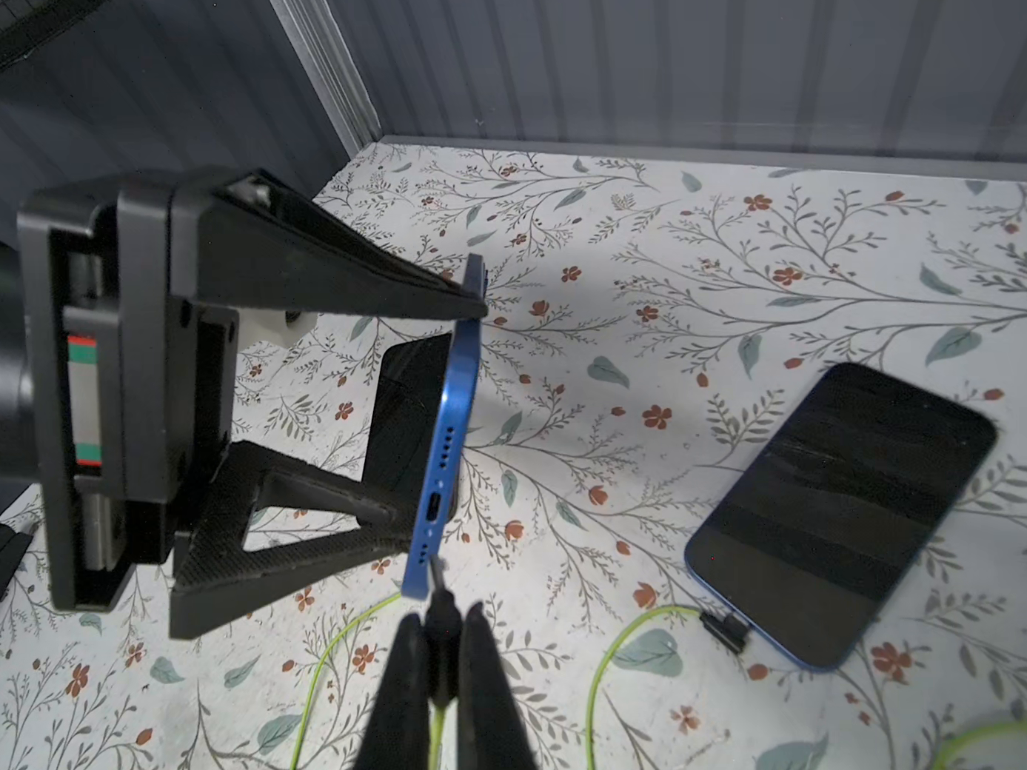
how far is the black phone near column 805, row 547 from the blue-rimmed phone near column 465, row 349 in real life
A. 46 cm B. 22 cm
B

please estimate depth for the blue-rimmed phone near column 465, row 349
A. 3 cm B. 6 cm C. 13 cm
C

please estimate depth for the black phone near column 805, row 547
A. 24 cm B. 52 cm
A

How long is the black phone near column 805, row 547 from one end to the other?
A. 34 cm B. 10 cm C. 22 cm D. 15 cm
D

